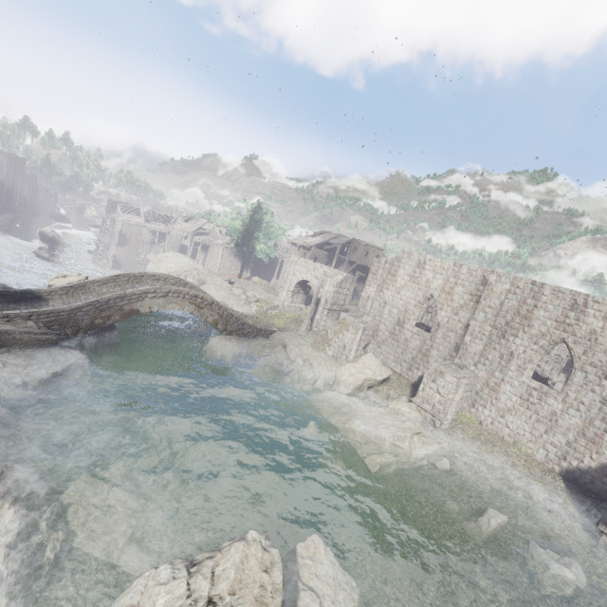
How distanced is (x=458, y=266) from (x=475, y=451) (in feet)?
40.3

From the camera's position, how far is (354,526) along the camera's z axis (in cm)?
1220

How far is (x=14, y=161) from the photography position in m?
71.0

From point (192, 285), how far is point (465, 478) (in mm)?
23186

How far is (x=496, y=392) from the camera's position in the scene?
768 inches

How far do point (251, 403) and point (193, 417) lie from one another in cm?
371

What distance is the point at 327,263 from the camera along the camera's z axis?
4688 centimetres

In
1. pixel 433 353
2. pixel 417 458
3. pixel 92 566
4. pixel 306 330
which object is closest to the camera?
pixel 92 566

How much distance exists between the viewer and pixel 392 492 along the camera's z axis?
14.2 meters

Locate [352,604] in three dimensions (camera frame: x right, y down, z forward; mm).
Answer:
(1391, 8573, 8641)

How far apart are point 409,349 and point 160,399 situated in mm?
18156

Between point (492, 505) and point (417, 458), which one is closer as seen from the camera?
point (492, 505)

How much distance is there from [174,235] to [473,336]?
6055cm

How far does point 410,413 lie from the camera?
1978cm

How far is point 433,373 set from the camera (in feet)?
64.7

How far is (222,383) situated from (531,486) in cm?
1843

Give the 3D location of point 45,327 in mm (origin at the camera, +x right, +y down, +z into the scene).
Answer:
(-14423, 1350, 16938)

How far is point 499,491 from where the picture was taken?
15266mm

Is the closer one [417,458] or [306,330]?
[417,458]

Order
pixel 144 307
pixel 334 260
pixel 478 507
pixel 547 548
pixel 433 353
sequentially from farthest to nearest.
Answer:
pixel 334 260
pixel 433 353
pixel 144 307
pixel 478 507
pixel 547 548

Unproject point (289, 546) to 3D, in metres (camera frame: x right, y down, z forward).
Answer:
(-0.49, 8.65, 10.80)

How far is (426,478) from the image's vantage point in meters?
15.4
